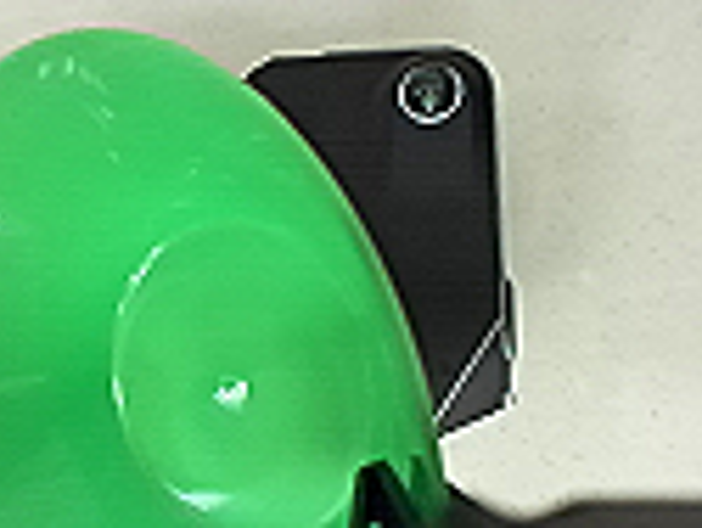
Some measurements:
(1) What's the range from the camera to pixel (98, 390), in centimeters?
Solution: 18.1 centimeters
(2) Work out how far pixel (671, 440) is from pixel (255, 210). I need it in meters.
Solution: 0.763 meters
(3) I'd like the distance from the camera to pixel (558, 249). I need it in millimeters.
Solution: 682 millimeters
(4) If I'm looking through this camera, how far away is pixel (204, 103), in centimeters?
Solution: 14.1 centimeters
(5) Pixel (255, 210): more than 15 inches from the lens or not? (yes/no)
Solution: no
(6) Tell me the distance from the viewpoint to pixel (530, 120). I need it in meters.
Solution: 0.684 meters
